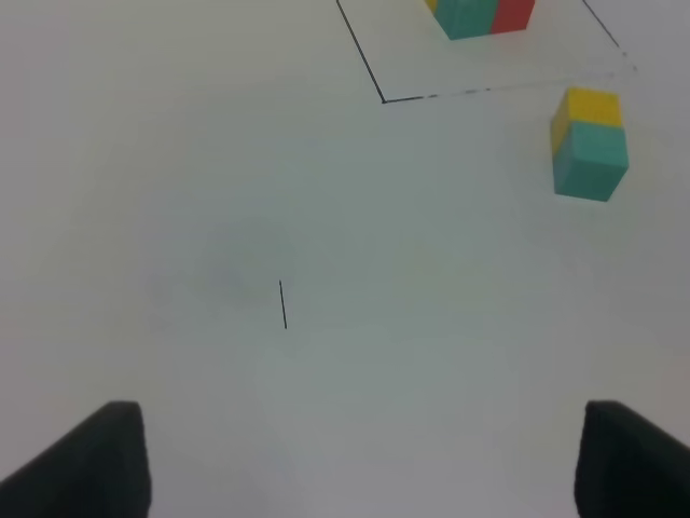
Moving forward 100 cm along where it's aimed, does the hand stay short of the yellow block seen at (x=583, y=105)?
=> no
How far left/right must the TCP travel to sit in line with the yellow block seen at (x=583, y=105)? Round it.
=> 17 cm right
Does the teal cube seen at (x=590, y=161) lie left or right of the jaws?
=> right
What forward advance puts the fingertips level with the teal cube seen at (x=590, y=161)? Round it.
=> ~35 cm
